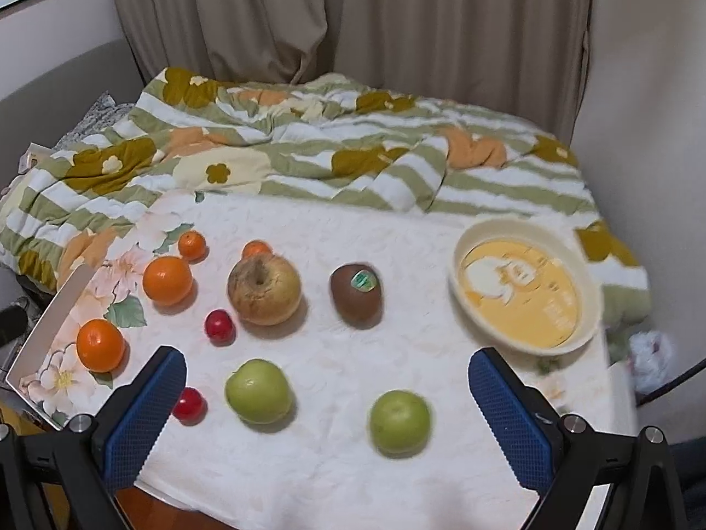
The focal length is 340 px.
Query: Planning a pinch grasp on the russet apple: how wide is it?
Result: Around 7.5 centimetres across.
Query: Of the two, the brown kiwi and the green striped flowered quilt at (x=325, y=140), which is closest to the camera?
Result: The brown kiwi, by the look of it.
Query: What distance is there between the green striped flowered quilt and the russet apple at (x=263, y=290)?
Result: Close to 72.4 centimetres.
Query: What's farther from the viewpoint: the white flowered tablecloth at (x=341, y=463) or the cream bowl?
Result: The cream bowl sits farther back.
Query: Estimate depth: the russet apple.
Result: The depth is 30.6 centimetres.
